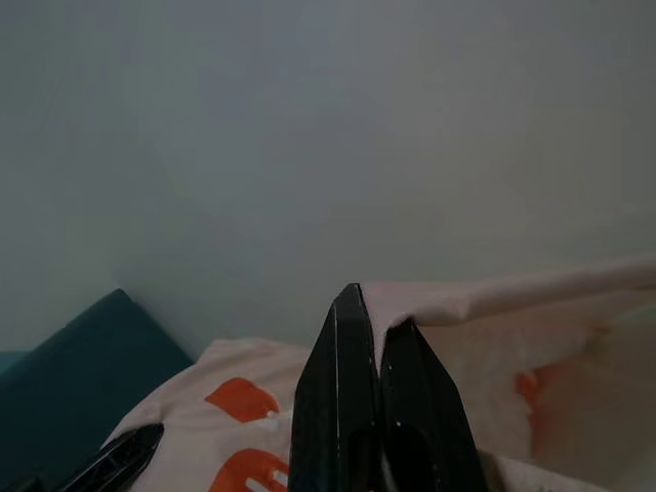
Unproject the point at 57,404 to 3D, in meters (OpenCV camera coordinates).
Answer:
(-0.581, 0.343, 0.887)

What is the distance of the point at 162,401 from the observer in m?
0.29

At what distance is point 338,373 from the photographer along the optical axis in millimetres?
74

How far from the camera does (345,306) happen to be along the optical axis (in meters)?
0.09

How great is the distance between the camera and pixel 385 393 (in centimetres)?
7.2

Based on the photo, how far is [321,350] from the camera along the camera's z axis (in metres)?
0.08

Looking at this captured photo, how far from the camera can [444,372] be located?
0.08 meters

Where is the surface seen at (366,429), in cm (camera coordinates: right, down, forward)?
(0.6, 2.9, 6.5)

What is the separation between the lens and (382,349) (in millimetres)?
79

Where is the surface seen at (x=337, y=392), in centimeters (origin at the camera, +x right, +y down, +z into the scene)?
(0.1, 2.5, 7.1)

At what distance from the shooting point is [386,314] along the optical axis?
0.282ft

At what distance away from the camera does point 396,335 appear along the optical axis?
8.3 cm

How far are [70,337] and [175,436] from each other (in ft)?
2.78
